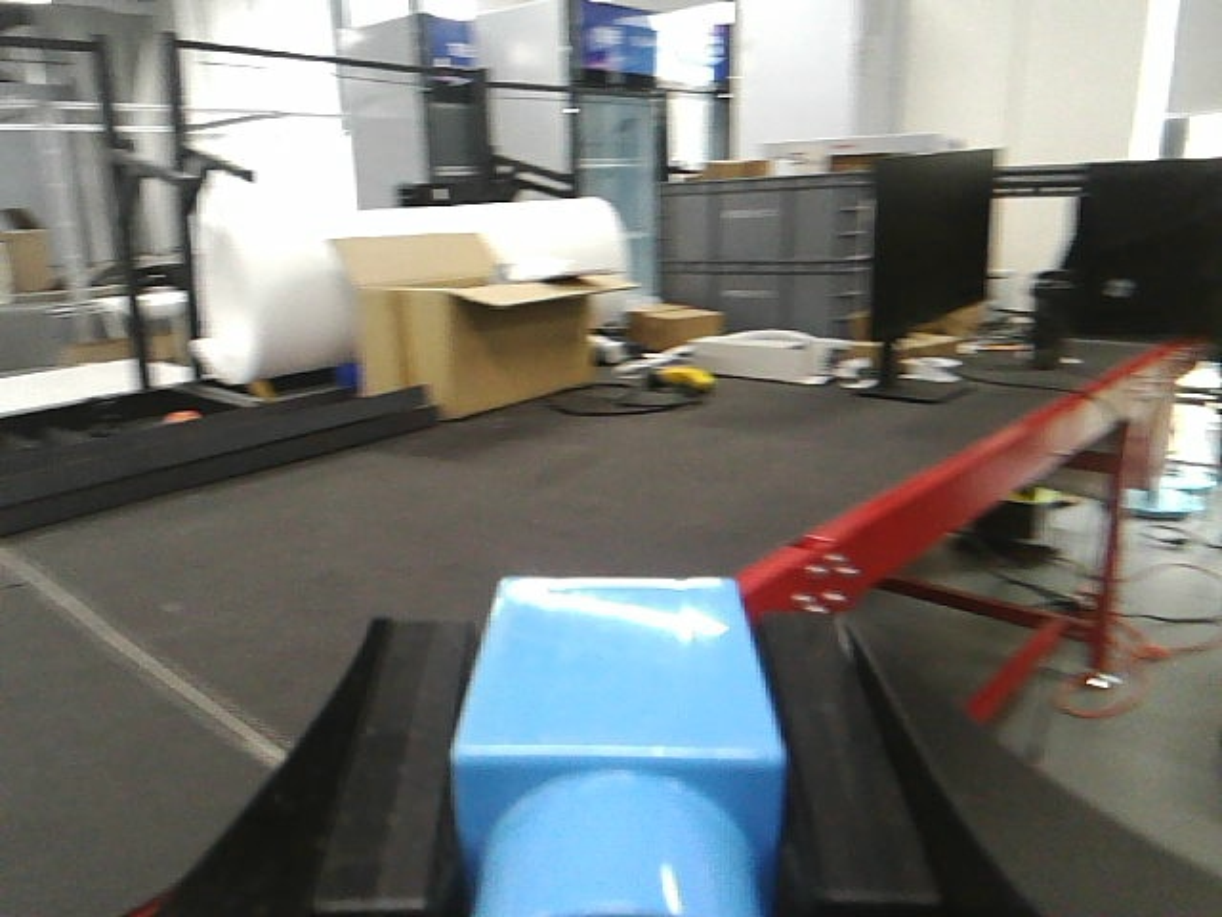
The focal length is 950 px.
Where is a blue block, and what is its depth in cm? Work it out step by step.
Position in the image: (617, 753)
Edges: (453, 747), (783, 747)
Size in the image = 783 - 453 = 330 px
True size ≈ 3.2 cm
Depth = focal length * true size / size in the image = 950 * 3.2 / 330 = 9.2 cm
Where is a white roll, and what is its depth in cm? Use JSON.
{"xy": [277, 295], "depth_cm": 195.8}
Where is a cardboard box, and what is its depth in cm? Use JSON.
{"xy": [489, 344], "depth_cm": 190.3}
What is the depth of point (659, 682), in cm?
10.3
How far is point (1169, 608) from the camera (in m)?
2.564
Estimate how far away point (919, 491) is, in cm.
116.7
